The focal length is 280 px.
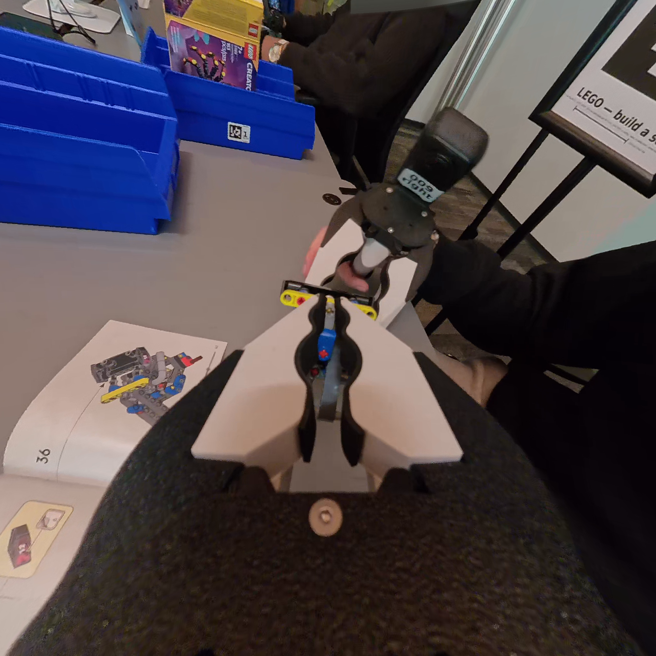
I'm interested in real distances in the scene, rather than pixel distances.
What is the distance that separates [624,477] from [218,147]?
728mm

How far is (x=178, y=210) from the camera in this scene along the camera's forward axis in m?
0.36

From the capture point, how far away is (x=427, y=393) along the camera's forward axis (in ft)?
0.27

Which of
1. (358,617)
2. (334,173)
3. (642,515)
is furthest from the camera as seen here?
(334,173)

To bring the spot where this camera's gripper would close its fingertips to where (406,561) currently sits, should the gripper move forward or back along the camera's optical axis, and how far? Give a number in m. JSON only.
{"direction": "back", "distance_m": 0.108}

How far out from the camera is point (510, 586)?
4.2 cm

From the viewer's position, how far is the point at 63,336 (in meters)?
0.23

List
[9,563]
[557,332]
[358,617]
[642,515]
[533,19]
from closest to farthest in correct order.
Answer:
[358,617]
[9,563]
[642,515]
[557,332]
[533,19]

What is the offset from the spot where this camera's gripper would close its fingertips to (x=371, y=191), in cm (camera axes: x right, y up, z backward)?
(4.0, 11.3, -10.5)

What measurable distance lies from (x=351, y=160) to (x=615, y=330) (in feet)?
2.81

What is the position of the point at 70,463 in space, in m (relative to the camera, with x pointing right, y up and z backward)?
(-0.166, -0.088, -0.178)

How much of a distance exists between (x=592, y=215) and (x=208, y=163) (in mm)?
2677

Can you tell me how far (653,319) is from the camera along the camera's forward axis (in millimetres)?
256

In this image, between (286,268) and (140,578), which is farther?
(286,268)

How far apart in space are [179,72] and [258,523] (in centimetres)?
66.0

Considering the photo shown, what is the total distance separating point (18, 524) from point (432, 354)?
36.0 centimetres

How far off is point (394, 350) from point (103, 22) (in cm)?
120.6

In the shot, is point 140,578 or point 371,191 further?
point 371,191

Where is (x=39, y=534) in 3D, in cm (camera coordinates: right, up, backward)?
(-16.2, -11.6, -15.5)

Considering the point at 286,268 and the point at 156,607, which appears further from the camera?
the point at 286,268

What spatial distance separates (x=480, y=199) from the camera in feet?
9.11

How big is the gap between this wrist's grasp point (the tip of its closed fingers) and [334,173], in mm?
567

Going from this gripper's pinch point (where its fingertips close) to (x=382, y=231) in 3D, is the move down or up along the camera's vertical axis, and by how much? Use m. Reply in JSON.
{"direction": "up", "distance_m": 0.075}

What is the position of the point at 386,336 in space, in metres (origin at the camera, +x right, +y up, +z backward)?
(0.023, -0.003, -0.105)

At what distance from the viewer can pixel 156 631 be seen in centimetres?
3.8

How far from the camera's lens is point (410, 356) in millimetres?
94

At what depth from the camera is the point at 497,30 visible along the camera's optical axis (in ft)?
8.46
